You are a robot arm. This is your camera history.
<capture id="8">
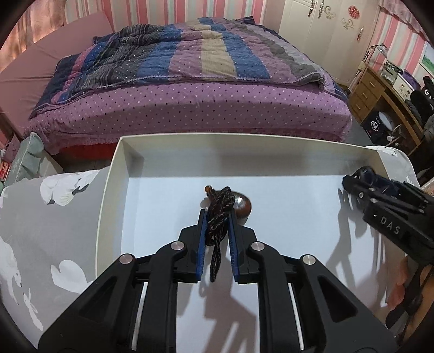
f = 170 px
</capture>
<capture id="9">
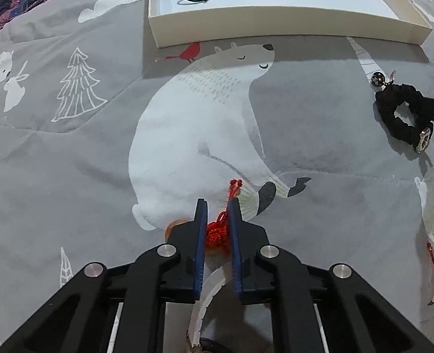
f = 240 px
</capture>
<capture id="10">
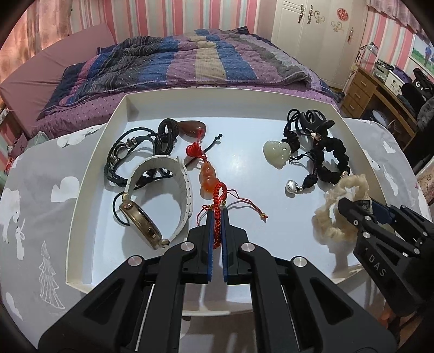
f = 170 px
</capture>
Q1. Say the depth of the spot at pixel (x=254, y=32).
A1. 180.6 centimeters

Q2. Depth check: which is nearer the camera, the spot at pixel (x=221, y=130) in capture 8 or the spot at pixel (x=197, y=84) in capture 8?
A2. the spot at pixel (x=197, y=84) in capture 8

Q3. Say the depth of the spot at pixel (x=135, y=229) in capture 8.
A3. 12.6 centimeters

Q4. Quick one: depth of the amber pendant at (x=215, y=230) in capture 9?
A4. 11.8 centimeters

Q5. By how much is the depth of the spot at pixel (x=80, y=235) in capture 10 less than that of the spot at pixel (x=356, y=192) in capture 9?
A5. 3.9 centimeters

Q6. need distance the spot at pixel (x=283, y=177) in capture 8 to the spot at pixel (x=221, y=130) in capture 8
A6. 69.2 centimeters

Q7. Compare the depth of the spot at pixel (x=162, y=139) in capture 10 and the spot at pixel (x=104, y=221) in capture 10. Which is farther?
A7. the spot at pixel (x=162, y=139) in capture 10

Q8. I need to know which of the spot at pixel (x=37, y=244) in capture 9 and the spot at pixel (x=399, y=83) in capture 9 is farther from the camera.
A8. the spot at pixel (x=399, y=83) in capture 9

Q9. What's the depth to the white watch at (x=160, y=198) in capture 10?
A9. 15.0 centimeters

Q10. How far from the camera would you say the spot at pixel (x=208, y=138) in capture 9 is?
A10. 15.0 centimeters

